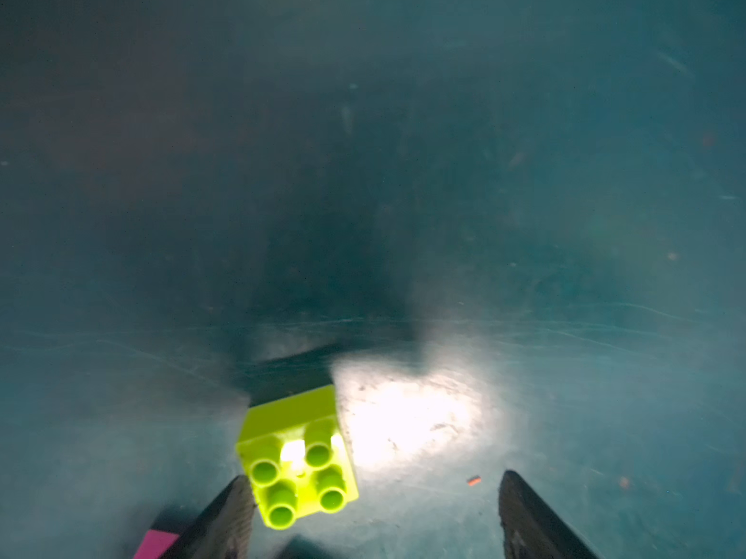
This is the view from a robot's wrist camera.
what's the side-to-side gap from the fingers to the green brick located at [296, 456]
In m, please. Left by 0.026 metres
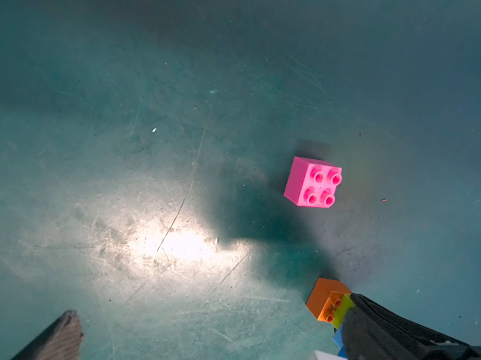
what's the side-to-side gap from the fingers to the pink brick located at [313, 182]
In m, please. Right by 0.075 metres
